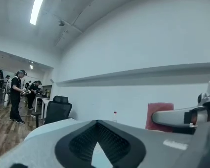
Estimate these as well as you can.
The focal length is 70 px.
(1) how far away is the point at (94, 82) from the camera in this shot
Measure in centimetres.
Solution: 146 cm.
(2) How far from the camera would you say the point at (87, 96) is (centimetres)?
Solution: 150 cm.
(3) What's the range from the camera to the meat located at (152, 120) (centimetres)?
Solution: 14 cm.
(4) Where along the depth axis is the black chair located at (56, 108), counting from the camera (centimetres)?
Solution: 133 cm.
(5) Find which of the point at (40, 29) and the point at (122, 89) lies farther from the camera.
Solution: The point at (40, 29).
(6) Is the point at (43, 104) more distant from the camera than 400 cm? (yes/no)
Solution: No.
